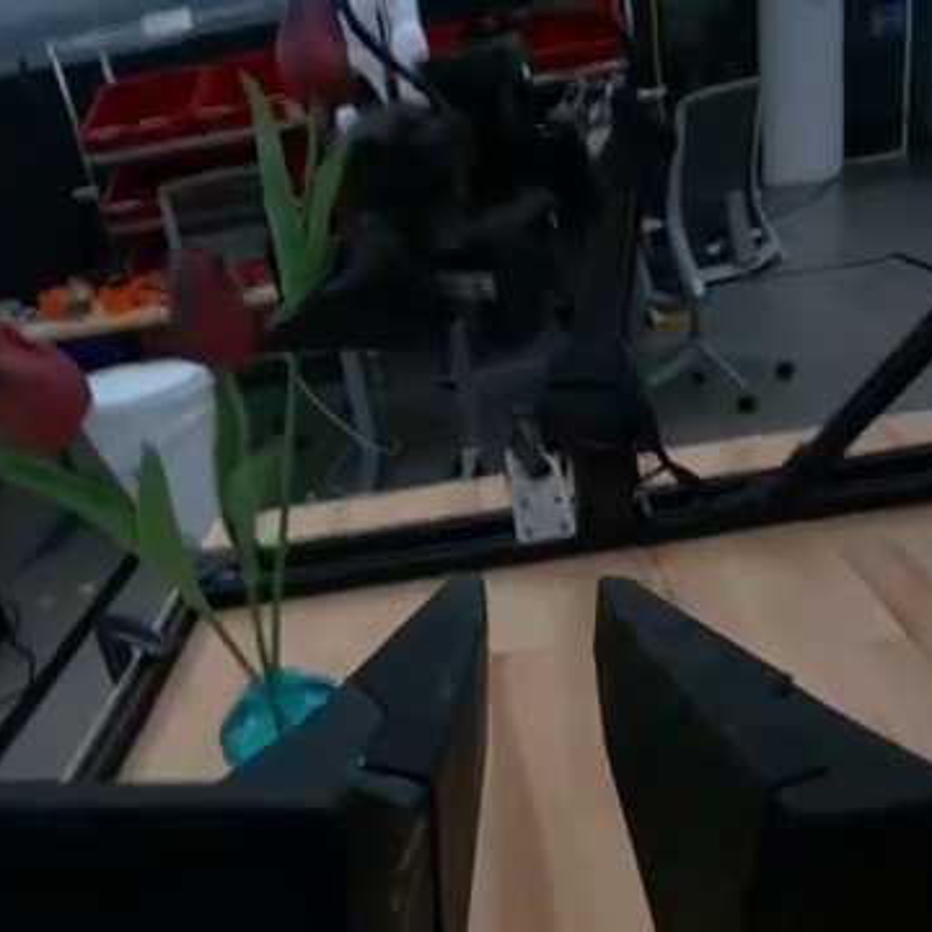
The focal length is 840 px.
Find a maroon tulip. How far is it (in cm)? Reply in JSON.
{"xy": [24, 387], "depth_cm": 27.8}
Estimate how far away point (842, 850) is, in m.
0.05
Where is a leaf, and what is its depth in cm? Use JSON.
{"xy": [66, 488], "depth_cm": 30.6}
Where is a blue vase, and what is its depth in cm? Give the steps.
Position in the image: (260, 715)
Endpoints: (221, 742), (314, 675)
Size in the image = √((314 - 221)² + (742 - 675)²) = 115 px
Physical size ≈ 5.8 cm
Depth = focal length · physical size / size in the image = 840 · 5.8 / 115 = 42.4 cm
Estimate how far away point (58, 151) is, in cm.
349.1
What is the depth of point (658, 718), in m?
0.08
